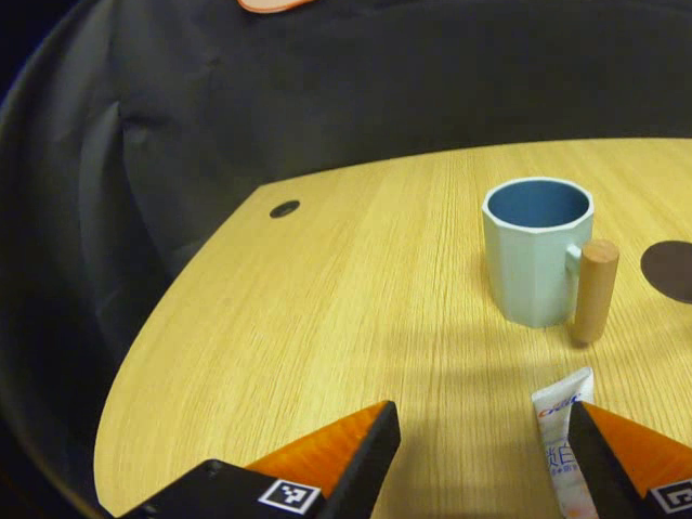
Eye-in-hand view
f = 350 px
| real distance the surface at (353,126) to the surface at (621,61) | 51 cm |
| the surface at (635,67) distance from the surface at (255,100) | 73 cm |
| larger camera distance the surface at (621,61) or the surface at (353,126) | The surface at (353,126) |
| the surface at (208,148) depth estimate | 74 cm |
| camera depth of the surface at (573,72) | 40 cm |
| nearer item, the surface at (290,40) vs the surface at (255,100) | The surface at (290,40) |
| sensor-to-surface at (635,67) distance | 34 cm |
